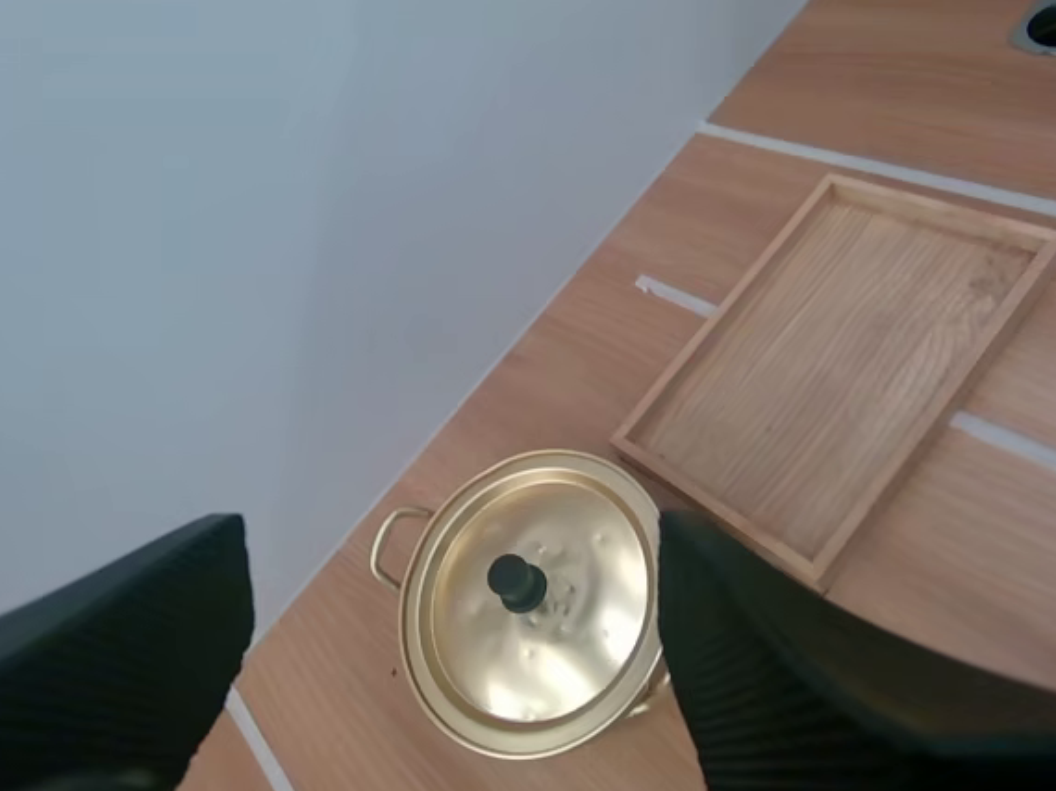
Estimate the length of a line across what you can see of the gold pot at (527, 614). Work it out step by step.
True size ≈ 16.4 cm
Opposite edges: (491, 469), (582, 741)
Apparent size = √((582 - 491)² + (741 - 469)²) = 287 px
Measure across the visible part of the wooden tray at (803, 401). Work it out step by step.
True size ≈ 16.2 cm
Opposite edges: (748, 274), (945, 418)
Apparent size = √((945 - 748)² + (418 - 274)²) = 244 px
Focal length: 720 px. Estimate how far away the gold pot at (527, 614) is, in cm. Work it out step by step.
Depth = focal length × true size / apparent size = 720 × 16.4 / 287 = 41.1 cm
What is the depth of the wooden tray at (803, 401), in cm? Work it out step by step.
Depth = focal length × true size / apparent size = 720 × 16.2 / 244 = 47.8 cm
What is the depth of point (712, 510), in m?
0.429
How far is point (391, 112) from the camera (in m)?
0.444
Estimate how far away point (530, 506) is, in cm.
43.0
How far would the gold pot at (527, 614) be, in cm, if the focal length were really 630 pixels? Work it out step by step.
Depth = focal length × true size / apparent size = 630 × 16.4 / 287 = 36.0 cm
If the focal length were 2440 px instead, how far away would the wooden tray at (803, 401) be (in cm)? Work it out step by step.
Depth = focal length × true size / apparent size = 2440 × 16.2 / 244 = 162.0 cm
